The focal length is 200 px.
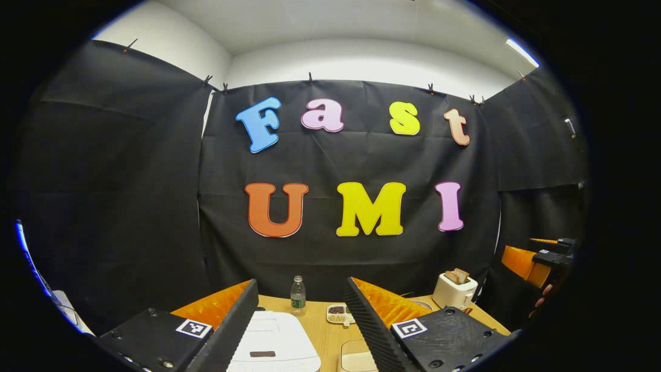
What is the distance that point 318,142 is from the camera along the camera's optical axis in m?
0.93

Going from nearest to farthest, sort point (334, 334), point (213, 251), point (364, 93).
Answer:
1. point (334, 334)
2. point (213, 251)
3. point (364, 93)

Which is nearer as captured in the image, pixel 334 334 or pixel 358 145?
pixel 334 334

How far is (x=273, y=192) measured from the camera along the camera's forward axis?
891mm

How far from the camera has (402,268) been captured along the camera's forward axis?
83.5 centimetres

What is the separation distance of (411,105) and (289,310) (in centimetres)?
128.4

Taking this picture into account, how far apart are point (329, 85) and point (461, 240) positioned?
1.18 m

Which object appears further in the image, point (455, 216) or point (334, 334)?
point (455, 216)

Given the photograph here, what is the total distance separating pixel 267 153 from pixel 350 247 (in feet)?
2.15

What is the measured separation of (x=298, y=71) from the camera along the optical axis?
1.15m

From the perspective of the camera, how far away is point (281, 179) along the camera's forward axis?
2.972 ft

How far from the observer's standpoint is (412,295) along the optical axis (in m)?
0.79

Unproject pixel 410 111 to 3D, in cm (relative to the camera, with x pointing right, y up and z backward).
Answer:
(45.0, 46.5, -92.2)

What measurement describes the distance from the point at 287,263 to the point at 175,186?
674 mm

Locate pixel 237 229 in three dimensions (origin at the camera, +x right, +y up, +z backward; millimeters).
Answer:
(-452, -240, -835)

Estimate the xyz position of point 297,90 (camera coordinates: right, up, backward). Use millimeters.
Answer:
(-170, 617, -953)

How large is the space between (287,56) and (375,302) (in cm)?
170.6

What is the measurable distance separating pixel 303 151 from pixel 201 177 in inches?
22.14

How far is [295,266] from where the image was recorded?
812mm

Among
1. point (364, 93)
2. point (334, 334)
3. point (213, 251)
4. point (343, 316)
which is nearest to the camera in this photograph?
point (334, 334)

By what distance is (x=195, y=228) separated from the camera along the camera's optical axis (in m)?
0.75

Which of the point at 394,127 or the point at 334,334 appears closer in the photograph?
the point at 334,334

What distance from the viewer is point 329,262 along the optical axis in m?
0.83
